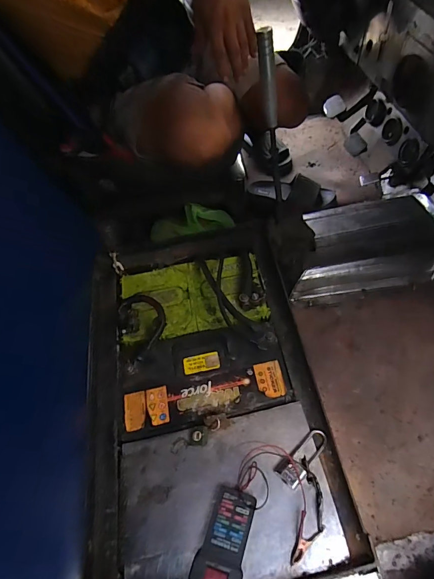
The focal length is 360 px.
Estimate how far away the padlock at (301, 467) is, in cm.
57.7
